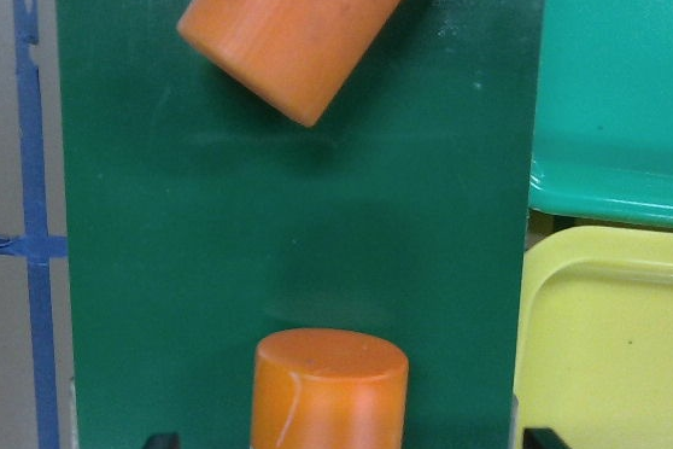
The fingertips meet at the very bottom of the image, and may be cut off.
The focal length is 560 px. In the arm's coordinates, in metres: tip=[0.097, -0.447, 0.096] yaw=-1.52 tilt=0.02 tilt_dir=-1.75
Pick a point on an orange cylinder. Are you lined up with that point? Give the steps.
Orange cylinder: at (286, 21)
Going straight down, the gripper lands at: (347, 443)
Offset right in the image: about -0.013 m
Offset up in the image: about 0.112 m
Image right, in the arm's axes = (cos(yaw), sin(yaw)) = (cos(-1.52), sin(-1.52)) = (0.051, -0.999)
Image up, in the arm's axes = (-sin(yaw), cos(yaw)) = (0.999, 0.051)
Move = offset right * image right + offset up * image up = -0.013 * (0.051, -0.999) + 0.112 * (0.999, 0.051) = (0.111, 0.019) m
Goal = tip + move = (0.097, -0.447) + (0.111, 0.019) = (0.208, -0.428) m
Distance to move = sqrt(0.111^2 + 0.019^2) = 0.113 m
Lined up (within 0.02 m)? 0.113 >= 0.02, so no
